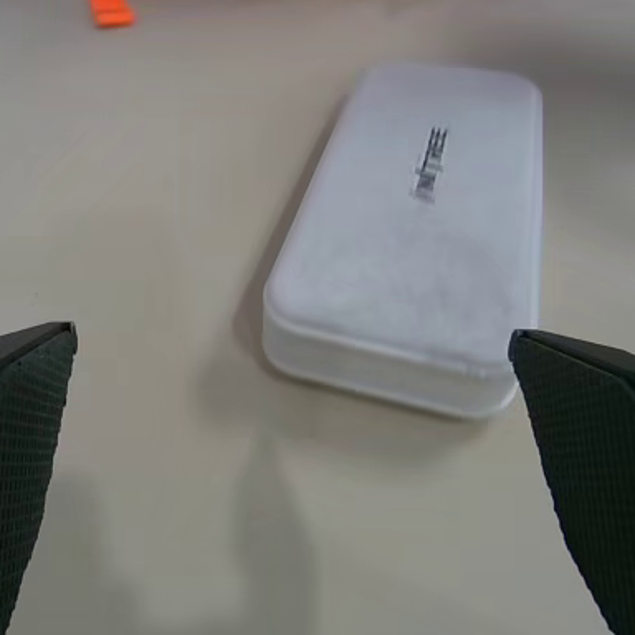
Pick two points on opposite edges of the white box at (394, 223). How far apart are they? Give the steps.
Actual size ≈ 6.9 cm
Opposite edges: (302, 201), (540, 260)
Size in pixels = √((540 − 302)² + (260 − 201)²) = 245 px
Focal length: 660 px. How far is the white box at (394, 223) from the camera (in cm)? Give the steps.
Distance from the camera = focal length × actual size ÷ size in pixels = 660 × 6.9 ÷ 245 = 18.6 cm
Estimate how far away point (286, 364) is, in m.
0.179
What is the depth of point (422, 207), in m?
0.193
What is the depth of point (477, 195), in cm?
19.6
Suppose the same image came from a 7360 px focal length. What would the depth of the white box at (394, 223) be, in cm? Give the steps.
Distance from the camera = focal length × actual size ÷ size in pixels = 7360 × 6.9 ÷ 245 = 207.3 cm
